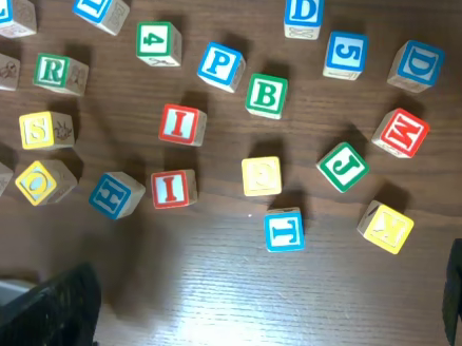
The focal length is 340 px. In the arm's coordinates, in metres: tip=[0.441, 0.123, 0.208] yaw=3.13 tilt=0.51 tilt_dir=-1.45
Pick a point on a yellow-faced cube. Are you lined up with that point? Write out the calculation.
Yellow-faced cube: at (262, 183)
Going straight down, the gripper lands at: (280, 214)
Error right in the image ≈ -0.015 m
Error up in the image ≈ 0.025 m
Image right, in the arm's axes = (cos(yaw), sin(yaw)) = (cos(3.13), sin(3.13)) = (-1.000, 0.012)
Image up, in the arm's axes = (-sin(yaw), cos(yaw)) = (-0.012, -1.000)
Move = error right · image right + error up · image up = -0.015 · (-1.000, 0.012) + 0.025 · (-0.012, -1.000) = (0.015, -0.025) m
Target = tip + move = (0.441, 0.123) + (0.015, -0.025) = (0.456, 0.098) m
Distance to move = √(0.015² + (-0.025)²) = 0.029 m
Lined up (within 0.02 m)? 0.029 ≥ 0.02, so no
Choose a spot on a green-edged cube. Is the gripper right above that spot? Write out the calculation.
Green-edged cube: at (342, 166)
Going straight down, the gripper lands at: (280, 214)
Error right in the image ≈ 0.049 m
Error up in the image ≈ 0.039 m
Image right, in the arm's axes = (cos(yaw), sin(yaw)) = (cos(3.13), sin(3.13)) = (-1.000, 0.012)
Image up, in the arm's axes = (-sin(yaw), cos(yaw)) = (-0.012, -1.000)
Move = error right · image right + error up · image up = 0.049 · (-1.000, 0.012) + 0.039 · (-0.012, -1.000) = (-0.049, -0.038) m
Target = tip + move = (0.441, 0.123) + (-0.049, -0.038) = (0.392, 0.085) m
Distance to move = √((-0.049)² + (-0.038)²) = 0.062 m
Lined up (within 0.02 m)? 0.062 ≥ 0.02, so no
